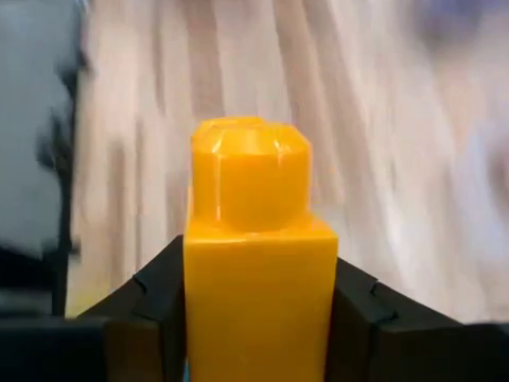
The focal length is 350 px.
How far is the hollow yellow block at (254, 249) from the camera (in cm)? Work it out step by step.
Physical size ≈ 3.1 cm
Edge pixels: (183, 249), (336, 249)
Apparent size = 336 - 183 = 153 px
Depth = focal length × physical size / apparent size = 350 × 3.1 / 153 = 7.1 cm
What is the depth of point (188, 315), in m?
0.07
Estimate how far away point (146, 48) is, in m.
0.57
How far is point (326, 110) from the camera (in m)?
0.45
